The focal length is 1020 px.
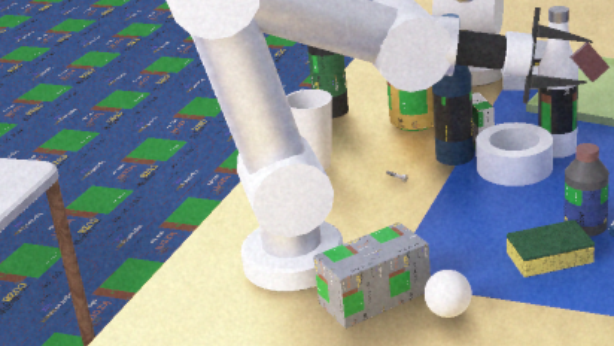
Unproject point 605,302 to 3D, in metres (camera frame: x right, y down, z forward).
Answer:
(0.363, 0.157, 1.221)

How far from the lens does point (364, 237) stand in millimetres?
1275

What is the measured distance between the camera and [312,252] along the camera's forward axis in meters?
1.327

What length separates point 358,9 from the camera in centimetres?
126.3

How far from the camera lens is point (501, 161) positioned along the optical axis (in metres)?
1.479

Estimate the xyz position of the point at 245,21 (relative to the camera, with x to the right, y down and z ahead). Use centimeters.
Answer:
(-6.8, -16.9, 114.9)

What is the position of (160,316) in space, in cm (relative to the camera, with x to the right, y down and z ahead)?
(-18.0, 17.8, 130.1)

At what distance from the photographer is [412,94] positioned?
5.408ft

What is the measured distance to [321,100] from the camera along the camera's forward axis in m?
1.595

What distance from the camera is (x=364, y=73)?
1.921 metres

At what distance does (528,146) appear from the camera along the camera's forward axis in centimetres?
155.4

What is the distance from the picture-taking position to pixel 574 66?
1.494 m
